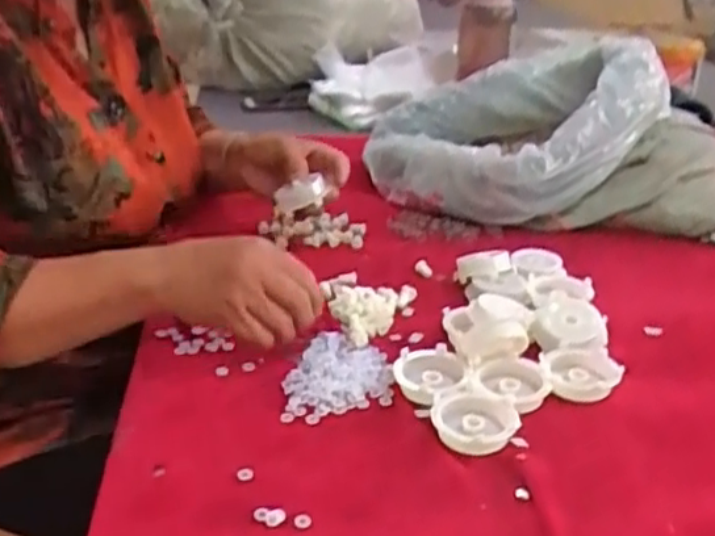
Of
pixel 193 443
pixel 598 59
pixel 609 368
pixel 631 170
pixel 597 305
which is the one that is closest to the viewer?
pixel 193 443

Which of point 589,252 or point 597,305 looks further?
point 589,252

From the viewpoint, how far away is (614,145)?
88.1cm

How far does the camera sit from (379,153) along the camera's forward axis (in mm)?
1010

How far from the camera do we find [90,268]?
604mm

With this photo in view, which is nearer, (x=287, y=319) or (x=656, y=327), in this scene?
(x=287, y=319)

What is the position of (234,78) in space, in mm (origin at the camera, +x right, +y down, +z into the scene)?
(-218, -338, 1450)

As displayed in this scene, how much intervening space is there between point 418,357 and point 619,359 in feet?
0.51

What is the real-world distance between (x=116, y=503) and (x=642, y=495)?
325mm

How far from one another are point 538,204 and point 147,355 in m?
0.44

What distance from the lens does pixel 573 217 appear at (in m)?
0.89

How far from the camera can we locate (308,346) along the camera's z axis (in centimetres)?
65.0

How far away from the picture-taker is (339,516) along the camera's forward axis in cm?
49.0

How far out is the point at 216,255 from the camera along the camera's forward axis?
59.7 centimetres

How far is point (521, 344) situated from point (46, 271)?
35.8 centimetres

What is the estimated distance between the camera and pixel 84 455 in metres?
0.73

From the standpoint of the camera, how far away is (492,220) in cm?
85.7

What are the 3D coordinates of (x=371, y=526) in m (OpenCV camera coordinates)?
(0.008, 0.154, 0.486)

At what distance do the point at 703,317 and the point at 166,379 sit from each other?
46.9 centimetres

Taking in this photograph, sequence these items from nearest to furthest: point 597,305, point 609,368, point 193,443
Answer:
1. point 193,443
2. point 609,368
3. point 597,305

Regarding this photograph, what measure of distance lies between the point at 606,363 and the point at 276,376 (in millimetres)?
249

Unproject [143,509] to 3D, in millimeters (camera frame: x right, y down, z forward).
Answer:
(-132, 149, 503)

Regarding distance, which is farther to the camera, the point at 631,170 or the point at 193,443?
the point at 631,170
